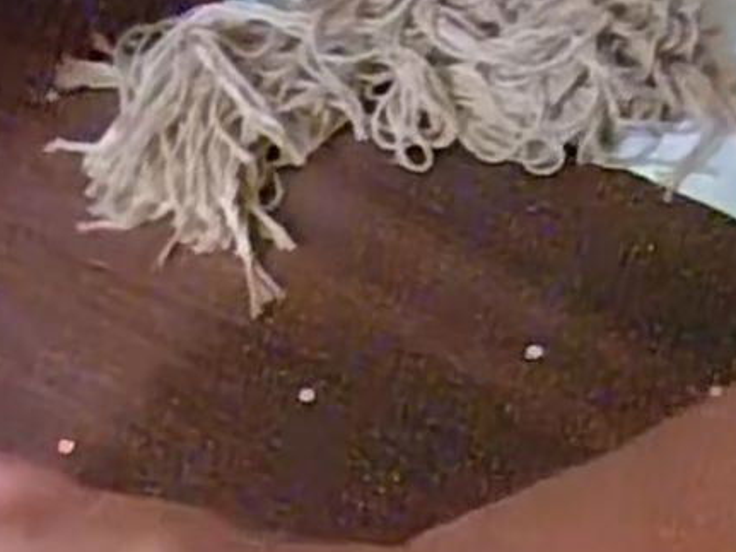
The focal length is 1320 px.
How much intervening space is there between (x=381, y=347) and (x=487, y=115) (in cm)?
11.6

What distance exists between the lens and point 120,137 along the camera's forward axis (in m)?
0.53

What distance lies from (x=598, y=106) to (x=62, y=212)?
217 mm

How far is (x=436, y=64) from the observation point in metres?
0.55

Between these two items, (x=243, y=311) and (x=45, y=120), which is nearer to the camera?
(x=243, y=311)

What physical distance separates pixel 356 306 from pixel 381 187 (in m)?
0.06

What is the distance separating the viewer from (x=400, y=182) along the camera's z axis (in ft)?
1.77

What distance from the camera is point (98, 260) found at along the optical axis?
0.51 meters

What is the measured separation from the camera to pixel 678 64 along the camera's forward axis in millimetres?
550

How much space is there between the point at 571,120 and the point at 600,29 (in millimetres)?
40

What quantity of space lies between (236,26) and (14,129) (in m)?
0.10

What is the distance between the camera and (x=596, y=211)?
1.732 feet

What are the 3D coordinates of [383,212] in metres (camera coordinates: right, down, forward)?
(0.006, -0.025, 0.529)

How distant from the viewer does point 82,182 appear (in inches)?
20.82

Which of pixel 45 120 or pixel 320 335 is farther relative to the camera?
pixel 45 120

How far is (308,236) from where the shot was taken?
1.689ft

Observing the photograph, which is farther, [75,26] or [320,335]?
[75,26]

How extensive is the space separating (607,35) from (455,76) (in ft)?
0.21

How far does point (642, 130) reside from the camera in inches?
21.65

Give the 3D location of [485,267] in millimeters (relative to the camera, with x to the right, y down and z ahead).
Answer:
(46, -3, 513)

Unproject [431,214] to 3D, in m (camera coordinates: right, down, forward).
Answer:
(0.025, -0.025, 0.530)
